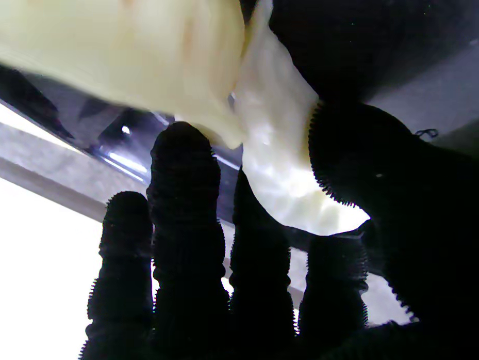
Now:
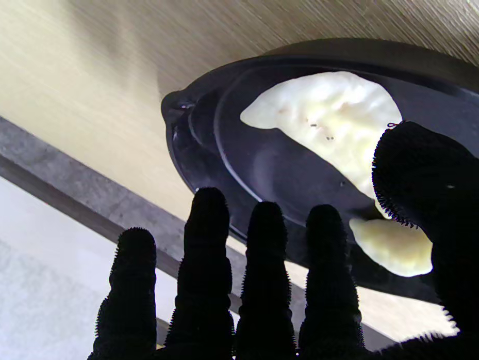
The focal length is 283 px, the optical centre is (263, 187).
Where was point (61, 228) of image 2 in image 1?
[88, 232]
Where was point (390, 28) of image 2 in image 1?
out of view
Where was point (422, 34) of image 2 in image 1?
out of view
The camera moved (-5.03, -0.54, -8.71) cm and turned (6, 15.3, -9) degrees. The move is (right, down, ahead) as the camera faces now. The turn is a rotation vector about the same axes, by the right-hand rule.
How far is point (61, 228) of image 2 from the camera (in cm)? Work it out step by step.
Match in image 1: (88, 232)
Lens distortion: small
With the camera's turn undone = (88, 232) rotated by (-6, -15.3, 9) degrees = (-56, 236)
Parallax in x = -56 − 61 = -117 px
Pixels from centre = -56 − 263 = -319 px
Depth = (focal length × move right − pixels from centre × move ahead) ÷ parallax = (283 × (-5.03) − (-319) × (-8.71)) ÷ (-117) = (-1423.49 − 2778.49) ÷ (-117) = -4201.98 ÷ (-117) = 35.9 cm
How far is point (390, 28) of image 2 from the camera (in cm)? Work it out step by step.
Match in image 1: out of view, so can't triangulate
Estimated depth ≈ 9.8 cm
